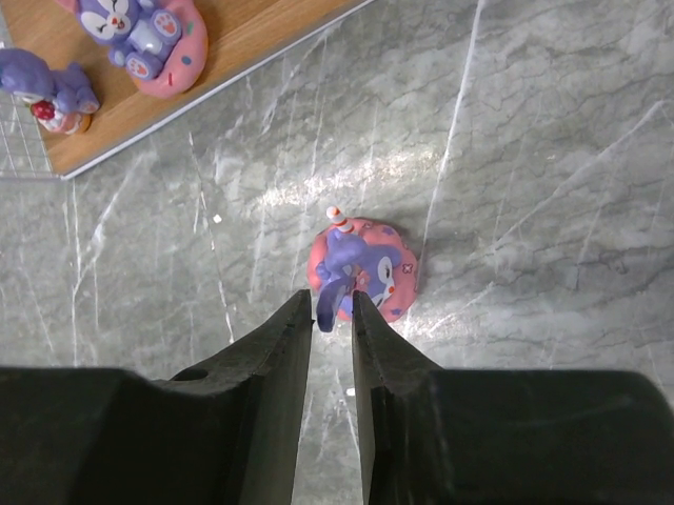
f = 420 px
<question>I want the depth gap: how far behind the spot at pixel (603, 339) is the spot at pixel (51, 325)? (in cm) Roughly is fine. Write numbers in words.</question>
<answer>eighteen centimetres</answer>
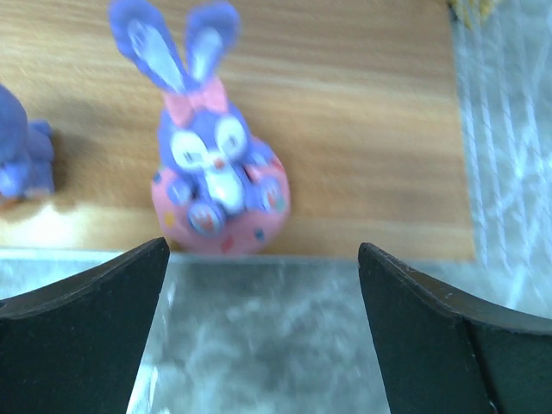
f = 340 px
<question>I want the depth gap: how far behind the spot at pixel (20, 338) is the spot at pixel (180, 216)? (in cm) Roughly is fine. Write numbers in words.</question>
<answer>eight centimetres</answer>
